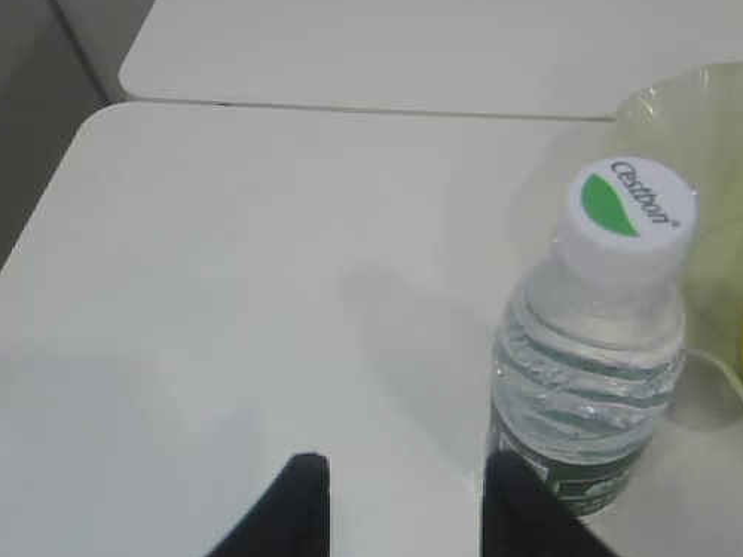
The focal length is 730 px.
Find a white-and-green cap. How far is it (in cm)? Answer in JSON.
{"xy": [626, 229], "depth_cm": 17.0}
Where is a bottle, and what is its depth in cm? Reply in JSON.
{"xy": [590, 333], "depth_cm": 20.3}
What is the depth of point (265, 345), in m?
0.372
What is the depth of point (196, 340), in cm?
37.7
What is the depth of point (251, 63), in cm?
50.8
